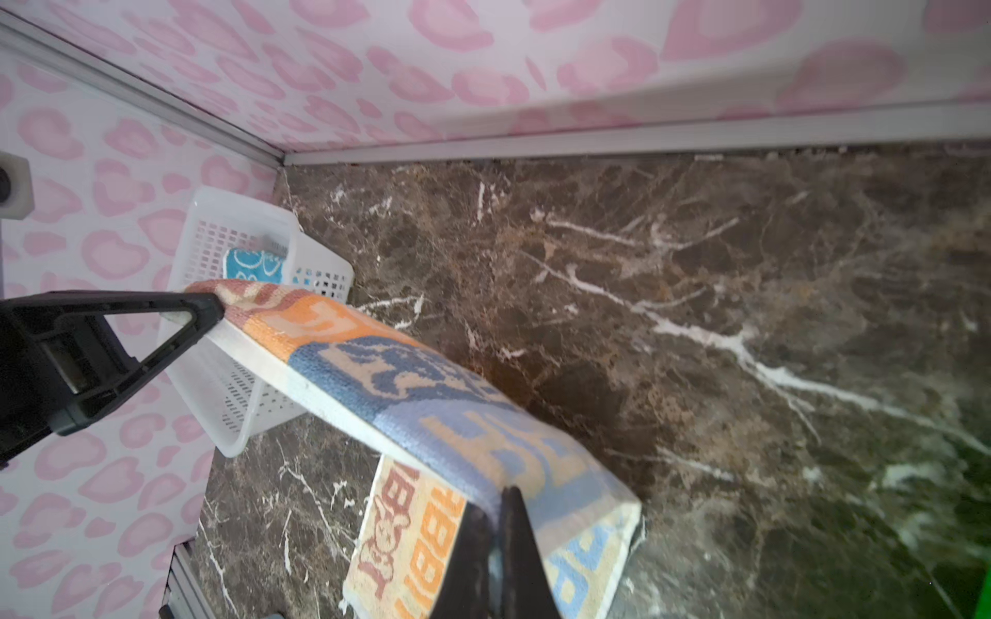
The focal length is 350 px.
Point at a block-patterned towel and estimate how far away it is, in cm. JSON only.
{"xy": [307, 327], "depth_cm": 18.2}
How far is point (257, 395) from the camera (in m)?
0.364
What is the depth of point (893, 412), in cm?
19.2
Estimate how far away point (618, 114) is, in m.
0.298
